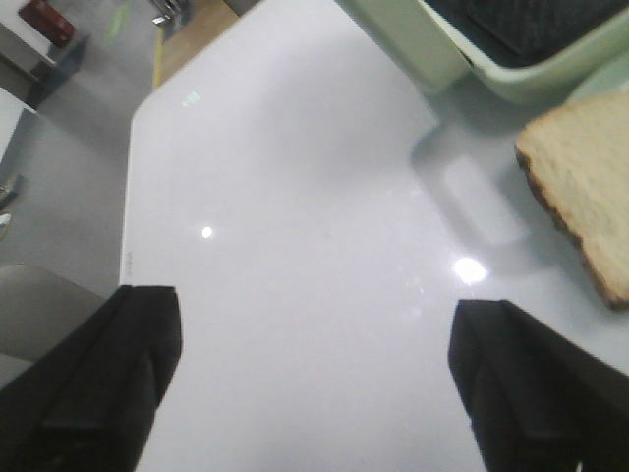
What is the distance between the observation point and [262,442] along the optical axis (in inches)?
13.86

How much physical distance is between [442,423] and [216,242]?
30.5 centimetres

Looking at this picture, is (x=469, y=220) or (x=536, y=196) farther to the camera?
(x=469, y=220)

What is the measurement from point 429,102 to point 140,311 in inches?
15.14

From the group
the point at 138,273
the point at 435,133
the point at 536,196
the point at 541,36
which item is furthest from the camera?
the point at 138,273

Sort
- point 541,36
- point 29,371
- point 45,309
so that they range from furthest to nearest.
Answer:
1. point 45,309
2. point 541,36
3. point 29,371

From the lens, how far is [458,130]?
0.397 meters

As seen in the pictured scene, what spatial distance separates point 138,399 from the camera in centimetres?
8.3

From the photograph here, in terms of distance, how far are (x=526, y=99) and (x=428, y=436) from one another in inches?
8.91

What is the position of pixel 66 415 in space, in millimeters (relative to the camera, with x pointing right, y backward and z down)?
(-36, -69, 29)

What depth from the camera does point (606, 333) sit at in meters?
0.260

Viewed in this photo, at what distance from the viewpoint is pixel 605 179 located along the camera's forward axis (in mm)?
260

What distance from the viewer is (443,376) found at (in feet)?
0.984

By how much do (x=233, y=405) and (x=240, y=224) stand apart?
0.186 metres

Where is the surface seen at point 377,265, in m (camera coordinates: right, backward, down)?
(0.048, -0.373, 0.040)

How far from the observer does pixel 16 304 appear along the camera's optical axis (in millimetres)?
796

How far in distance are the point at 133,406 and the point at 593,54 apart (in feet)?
1.104

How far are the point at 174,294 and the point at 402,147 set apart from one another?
0.346 metres

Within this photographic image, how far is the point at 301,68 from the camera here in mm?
602

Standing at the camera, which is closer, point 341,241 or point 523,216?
point 523,216

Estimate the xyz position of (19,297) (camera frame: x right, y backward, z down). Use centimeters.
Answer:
(-49.0, -80.5, 13.8)

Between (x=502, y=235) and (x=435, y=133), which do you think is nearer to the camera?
(x=502, y=235)

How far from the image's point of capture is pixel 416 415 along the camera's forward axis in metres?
0.298
